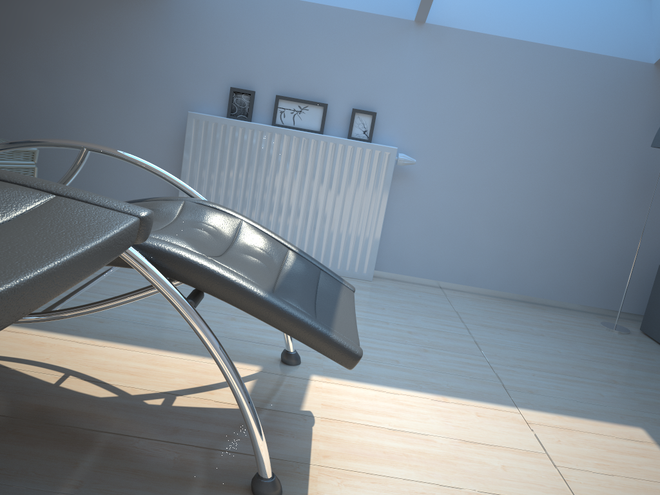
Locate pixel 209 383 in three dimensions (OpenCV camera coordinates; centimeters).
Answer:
(-39, 44, 184)

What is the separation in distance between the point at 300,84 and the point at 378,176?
69 centimetres

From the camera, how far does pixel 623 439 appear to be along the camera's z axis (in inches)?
76.7

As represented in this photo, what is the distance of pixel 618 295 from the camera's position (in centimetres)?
354

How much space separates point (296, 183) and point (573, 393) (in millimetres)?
1814

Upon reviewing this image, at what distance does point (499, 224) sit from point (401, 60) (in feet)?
3.72

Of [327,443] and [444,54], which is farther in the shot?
[444,54]

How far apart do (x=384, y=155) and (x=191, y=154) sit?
43.4 inches

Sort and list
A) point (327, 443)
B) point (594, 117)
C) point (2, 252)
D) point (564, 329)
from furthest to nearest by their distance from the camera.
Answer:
1. point (594, 117)
2. point (564, 329)
3. point (327, 443)
4. point (2, 252)

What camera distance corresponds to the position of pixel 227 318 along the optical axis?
2427 millimetres

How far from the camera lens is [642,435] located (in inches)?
78.9

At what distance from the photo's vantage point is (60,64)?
10.8ft

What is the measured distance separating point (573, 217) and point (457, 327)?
46.6 inches

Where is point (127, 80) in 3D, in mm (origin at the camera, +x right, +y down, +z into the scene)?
(-1165, -961, 3296)

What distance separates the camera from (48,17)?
10.6 ft

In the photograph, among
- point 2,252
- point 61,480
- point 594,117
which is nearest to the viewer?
point 2,252

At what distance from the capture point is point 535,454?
69.0 inches

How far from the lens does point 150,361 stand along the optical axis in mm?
1919

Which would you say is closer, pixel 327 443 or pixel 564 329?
pixel 327 443

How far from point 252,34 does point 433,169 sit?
130cm

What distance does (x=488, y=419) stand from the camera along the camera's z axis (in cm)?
192

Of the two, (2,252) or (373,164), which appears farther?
(373,164)

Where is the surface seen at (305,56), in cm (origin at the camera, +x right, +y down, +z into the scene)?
(-14, -109, 326)
